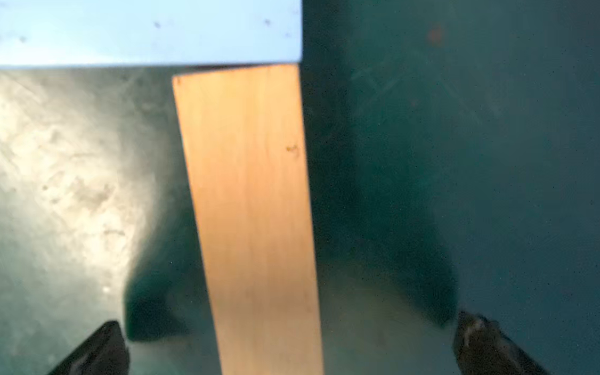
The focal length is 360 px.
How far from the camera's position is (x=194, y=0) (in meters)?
0.062

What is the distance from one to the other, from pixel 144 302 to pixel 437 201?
3.21 inches

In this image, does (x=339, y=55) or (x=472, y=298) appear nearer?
(x=339, y=55)

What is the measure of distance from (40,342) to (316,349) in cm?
7.8

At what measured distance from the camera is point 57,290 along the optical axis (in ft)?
0.314

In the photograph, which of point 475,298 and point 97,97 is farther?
point 475,298

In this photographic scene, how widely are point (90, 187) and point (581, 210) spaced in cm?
12.6

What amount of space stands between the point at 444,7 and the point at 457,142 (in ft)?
0.098

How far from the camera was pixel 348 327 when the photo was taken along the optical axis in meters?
0.104

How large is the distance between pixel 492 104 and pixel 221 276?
0.074 metres

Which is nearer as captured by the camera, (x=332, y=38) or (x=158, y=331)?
(x=332, y=38)

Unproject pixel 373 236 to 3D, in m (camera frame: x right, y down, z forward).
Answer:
(0.019, 0.012, 0.096)

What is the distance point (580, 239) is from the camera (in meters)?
0.101

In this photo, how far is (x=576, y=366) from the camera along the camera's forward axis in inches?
4.48

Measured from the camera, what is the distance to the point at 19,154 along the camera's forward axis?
0.084m

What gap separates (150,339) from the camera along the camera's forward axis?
0.335 ft

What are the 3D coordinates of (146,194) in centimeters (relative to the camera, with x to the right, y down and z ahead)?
(-3.9, 0.1, 8.9)

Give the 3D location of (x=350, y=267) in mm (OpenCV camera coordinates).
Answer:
(13, 19, 98)

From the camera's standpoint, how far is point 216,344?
0.104 metres

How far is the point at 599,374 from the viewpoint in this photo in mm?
115
